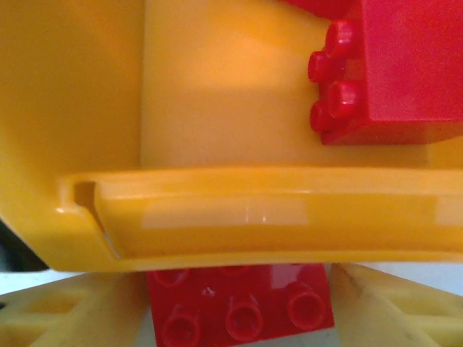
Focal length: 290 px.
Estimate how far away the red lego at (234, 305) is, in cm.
7.7
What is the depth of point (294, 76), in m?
0.098
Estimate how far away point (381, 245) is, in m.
0.060
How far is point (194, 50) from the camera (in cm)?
9.7
